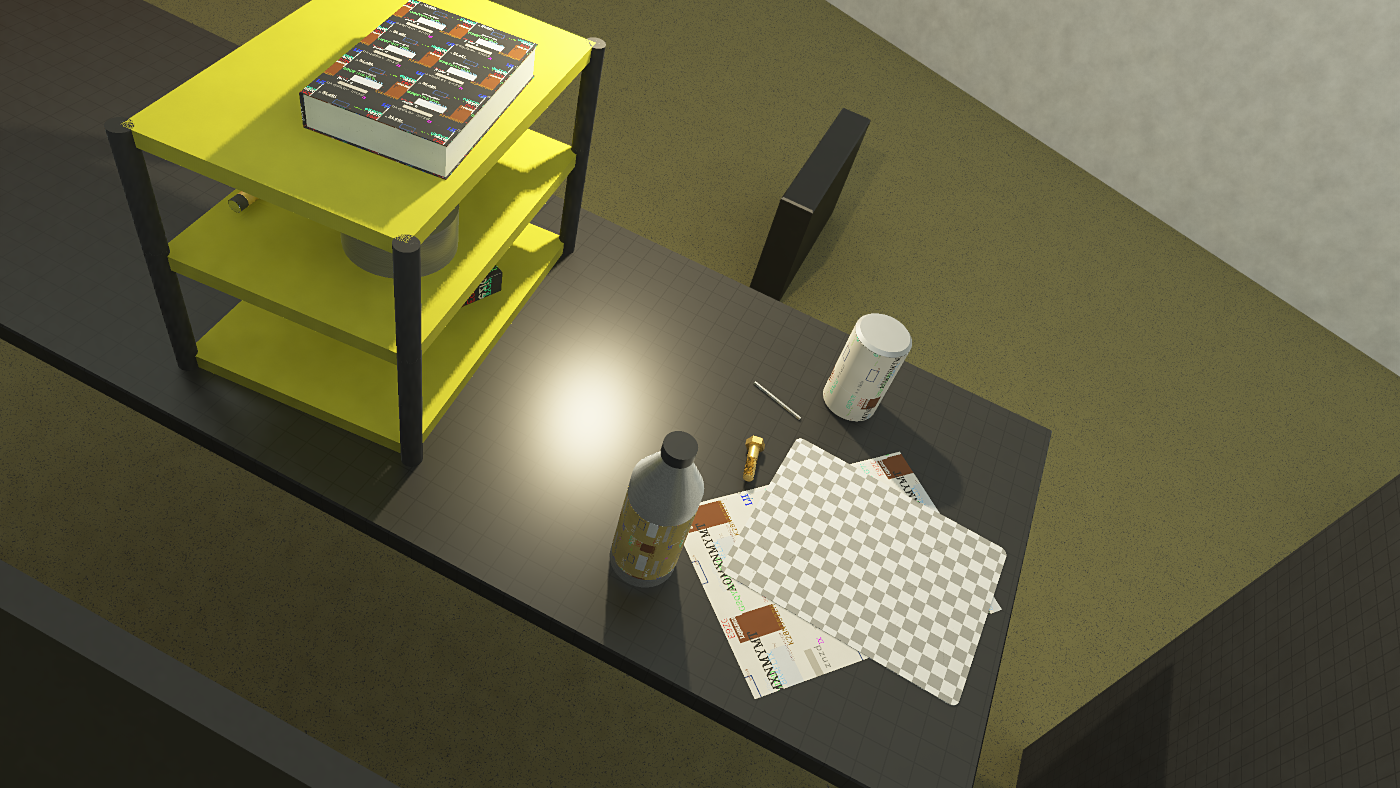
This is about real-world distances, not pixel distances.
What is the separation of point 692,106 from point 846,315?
892 mm

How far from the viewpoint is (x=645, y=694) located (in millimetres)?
1576

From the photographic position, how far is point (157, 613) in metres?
1.486

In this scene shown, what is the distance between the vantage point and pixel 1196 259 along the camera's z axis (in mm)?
2833

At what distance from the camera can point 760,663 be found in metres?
0.868

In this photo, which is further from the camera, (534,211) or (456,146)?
(534,211)

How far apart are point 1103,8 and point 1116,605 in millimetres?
1839

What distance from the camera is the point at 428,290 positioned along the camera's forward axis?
873 mm

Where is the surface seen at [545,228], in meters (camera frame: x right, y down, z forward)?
(-0.199, -0.213, 1.191)

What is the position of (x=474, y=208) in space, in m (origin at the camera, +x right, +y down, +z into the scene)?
(-0.234, -0.192, 0.960)

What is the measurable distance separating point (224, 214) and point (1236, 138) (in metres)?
2.757

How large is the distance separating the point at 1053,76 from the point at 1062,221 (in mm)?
520

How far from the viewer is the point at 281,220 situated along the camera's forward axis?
88.9 centimetres

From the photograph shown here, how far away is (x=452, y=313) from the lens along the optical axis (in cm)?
87.5

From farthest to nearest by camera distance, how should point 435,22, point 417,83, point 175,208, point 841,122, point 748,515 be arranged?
point 841,122 → point 175,208 → point 748,515 → point 435,22 → point 417,83

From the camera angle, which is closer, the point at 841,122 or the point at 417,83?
the point at 417,83

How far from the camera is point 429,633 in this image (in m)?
1.562
